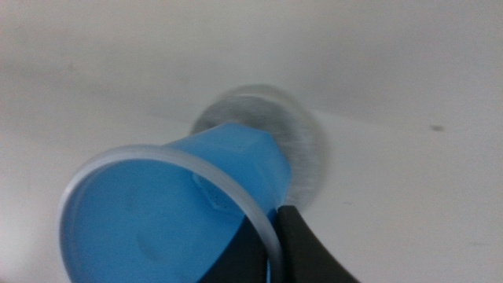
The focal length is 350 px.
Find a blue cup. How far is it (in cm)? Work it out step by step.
Pixel: (151, 220)
Edge pixels: (60, 211), (284, 198)
Size in the image = sqrt((284 - 60)^2 + (211 - 198)^2) = 224 px
Physical size: about 11.4 cm
Distance from the camera = focal length * physical size / size in the image = 350 * 11.4 / 224 = 17.8 cm
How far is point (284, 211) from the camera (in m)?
0.113
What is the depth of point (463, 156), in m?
0.189
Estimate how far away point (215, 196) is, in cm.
18.4
